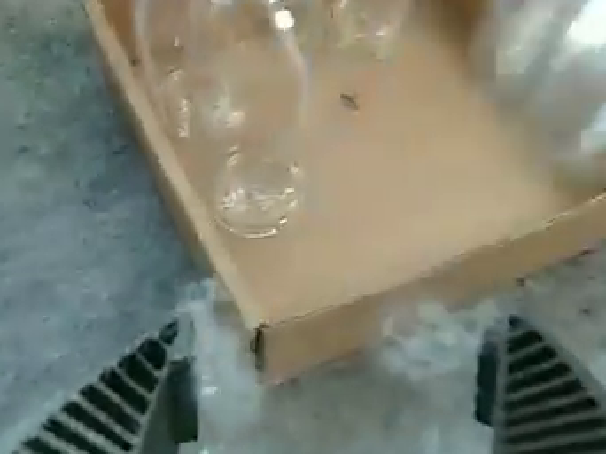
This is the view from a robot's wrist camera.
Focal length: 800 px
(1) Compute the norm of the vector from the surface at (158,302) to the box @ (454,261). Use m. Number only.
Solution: 0.097
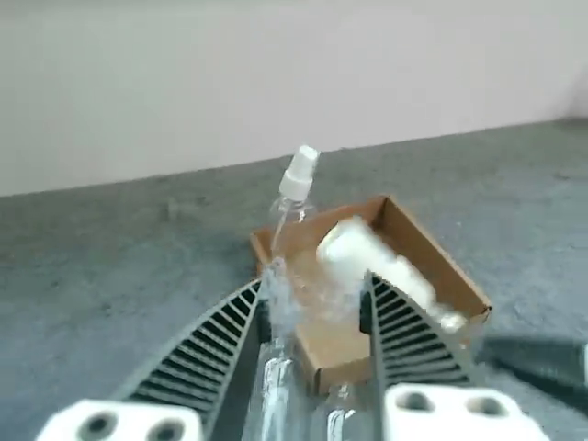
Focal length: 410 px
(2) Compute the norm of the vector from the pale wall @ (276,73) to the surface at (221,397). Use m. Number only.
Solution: 0.436
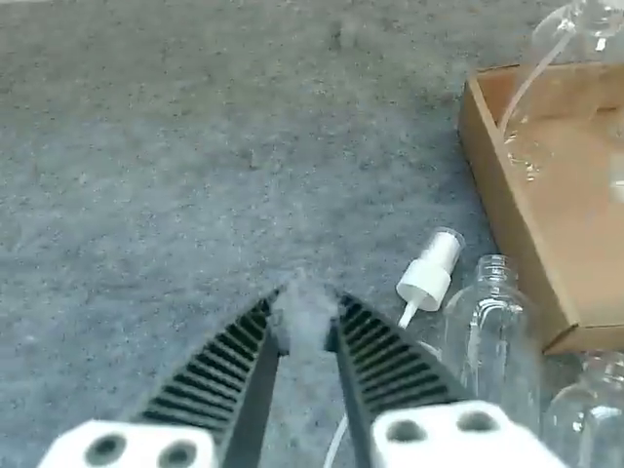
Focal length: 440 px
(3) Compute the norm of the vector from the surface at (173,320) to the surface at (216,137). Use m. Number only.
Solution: 0.129
